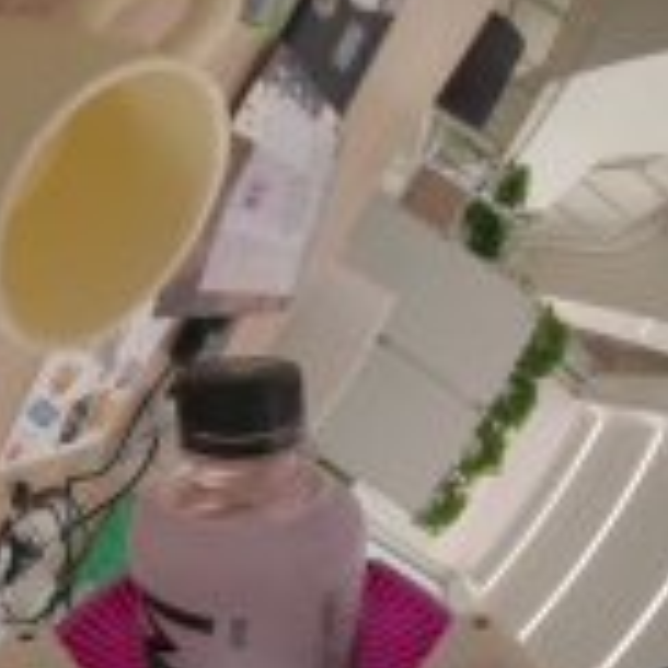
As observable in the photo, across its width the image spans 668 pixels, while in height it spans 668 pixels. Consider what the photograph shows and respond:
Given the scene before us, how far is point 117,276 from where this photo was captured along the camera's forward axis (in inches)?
5.74

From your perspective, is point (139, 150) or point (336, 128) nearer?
point (139, 150)

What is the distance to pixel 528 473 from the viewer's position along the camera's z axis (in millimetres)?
7325

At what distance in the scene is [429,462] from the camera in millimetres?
2880

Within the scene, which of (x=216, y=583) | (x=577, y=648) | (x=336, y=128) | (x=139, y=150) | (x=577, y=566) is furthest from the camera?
(x=577, y=566)

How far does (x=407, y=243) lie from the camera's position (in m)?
2.974

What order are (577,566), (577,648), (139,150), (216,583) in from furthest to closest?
(577,566) → (577,648) → (139,150) → (216,583)

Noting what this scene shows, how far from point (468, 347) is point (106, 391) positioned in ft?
9.055

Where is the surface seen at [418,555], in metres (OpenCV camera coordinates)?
(1.472, 3.493, 7.034)

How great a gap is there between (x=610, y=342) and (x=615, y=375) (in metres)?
0.549

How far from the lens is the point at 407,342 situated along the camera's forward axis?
2938mm

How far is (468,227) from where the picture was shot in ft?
10.283

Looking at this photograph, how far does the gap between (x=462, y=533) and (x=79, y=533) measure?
7.784 metres

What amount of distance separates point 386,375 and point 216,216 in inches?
104.16

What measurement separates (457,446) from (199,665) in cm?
297.8

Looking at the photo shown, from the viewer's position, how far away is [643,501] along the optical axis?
5.654m

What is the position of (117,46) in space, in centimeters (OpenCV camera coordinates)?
(-4.8, -7.1, 9.1)

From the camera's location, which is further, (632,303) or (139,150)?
(632,303)

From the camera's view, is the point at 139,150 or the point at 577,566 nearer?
the point at 139,150

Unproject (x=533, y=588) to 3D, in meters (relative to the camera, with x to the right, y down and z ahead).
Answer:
(3.412, 3.946, 6.425)

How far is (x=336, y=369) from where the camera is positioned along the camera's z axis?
0.988m

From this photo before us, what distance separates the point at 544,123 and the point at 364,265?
9.417 ft

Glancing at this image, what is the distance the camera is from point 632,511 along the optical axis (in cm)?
573.2
